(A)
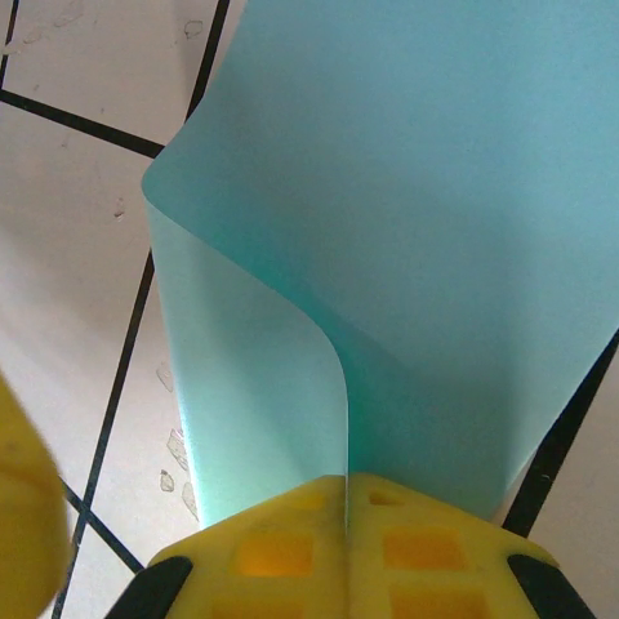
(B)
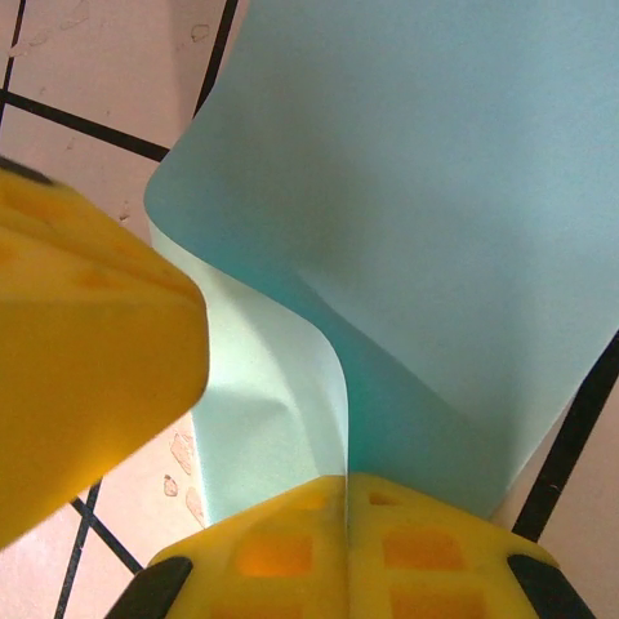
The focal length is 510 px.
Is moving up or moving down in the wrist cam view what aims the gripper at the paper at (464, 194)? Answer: Judging by the wrist camera, the tool tip reaches alignment with the paper at (464, 194) by moving up.
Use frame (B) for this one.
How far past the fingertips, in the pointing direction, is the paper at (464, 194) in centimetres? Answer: The along-axis distance from the fingertips to the paper at (464, 194) works out to 1.7 centimetres.
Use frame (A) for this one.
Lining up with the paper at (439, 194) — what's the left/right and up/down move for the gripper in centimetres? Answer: You point straight at the paper at (439, 194) after moving 1.6 centimetres right and 5.2 centimetres up.
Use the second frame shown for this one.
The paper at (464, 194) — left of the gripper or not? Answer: no
